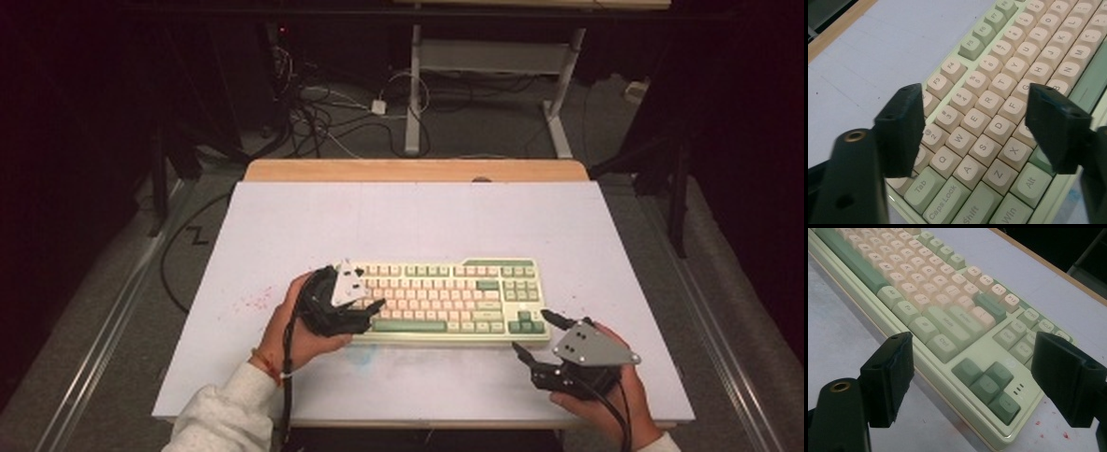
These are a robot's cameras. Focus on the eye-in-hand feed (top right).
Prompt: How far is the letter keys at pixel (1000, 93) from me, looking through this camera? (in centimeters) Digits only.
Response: 16.0

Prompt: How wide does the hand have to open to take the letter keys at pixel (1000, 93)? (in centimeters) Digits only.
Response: 1.7

